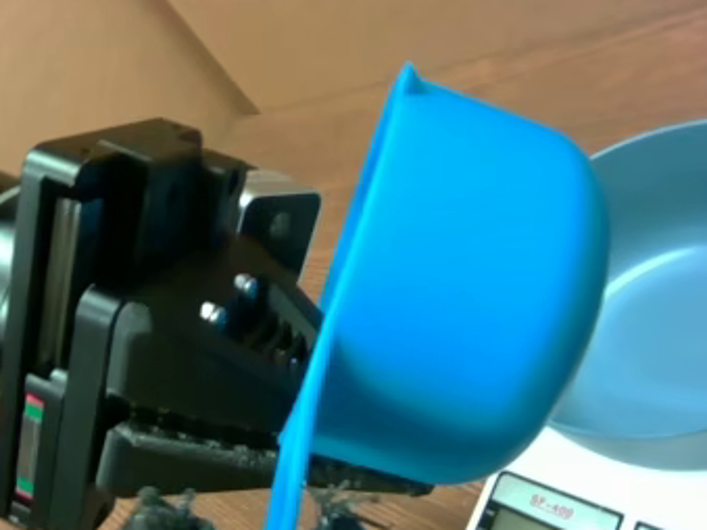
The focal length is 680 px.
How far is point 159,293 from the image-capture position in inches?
5.71

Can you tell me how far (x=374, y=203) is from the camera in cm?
11.0

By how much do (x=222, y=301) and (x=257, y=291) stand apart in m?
0.017

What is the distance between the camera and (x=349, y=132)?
813 millimetres

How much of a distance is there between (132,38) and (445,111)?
0.924m

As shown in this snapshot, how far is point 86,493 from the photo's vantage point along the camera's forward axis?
0.492 ft

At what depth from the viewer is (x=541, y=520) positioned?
1.141 ft

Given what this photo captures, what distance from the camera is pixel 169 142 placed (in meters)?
0.165

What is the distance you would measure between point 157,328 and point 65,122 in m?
0.862

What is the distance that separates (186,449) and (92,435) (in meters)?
0.021

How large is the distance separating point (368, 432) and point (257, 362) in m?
0.038

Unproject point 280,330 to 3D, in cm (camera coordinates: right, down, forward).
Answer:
(-1.9, 1.7, 17.4)

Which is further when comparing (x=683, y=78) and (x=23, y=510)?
(x=683, y=78)

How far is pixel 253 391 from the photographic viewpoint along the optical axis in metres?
0.144

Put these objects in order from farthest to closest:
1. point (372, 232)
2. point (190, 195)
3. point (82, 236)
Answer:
point (190, 195) > point (82, 236) > point (372, 232)

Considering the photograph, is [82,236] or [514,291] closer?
[514,291]

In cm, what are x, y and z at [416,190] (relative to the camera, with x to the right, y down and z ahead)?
(1.0, -1.2, 11.1)

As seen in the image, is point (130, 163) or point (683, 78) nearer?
point (130, 163)

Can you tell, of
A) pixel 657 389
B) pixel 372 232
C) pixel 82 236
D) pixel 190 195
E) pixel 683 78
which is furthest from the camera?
pixel 683 78

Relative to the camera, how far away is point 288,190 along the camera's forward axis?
0.235 metres

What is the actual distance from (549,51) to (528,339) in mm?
621

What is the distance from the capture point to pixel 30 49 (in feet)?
2.784

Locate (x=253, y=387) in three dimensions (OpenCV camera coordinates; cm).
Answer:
(-2.2, 2.6, 14.4)
